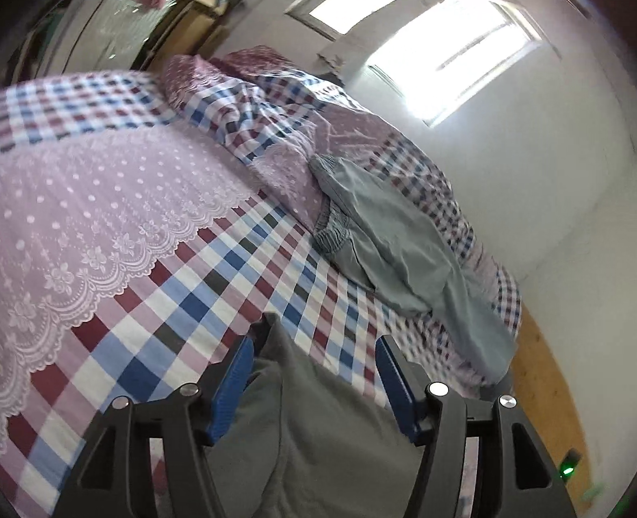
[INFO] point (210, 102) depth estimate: 411 mm
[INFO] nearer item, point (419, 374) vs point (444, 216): Point (419, 374)
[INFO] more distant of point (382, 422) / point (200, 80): Point (200, 80)
